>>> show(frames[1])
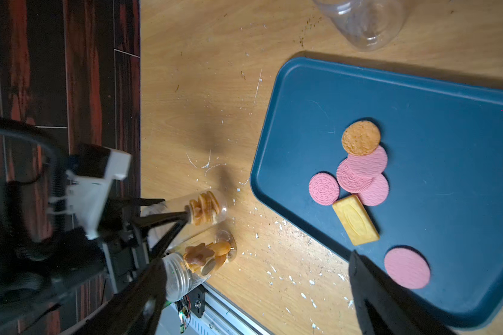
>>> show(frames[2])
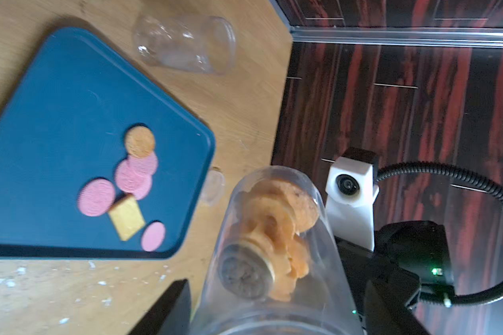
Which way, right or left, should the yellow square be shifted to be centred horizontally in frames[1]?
left

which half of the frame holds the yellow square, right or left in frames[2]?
left

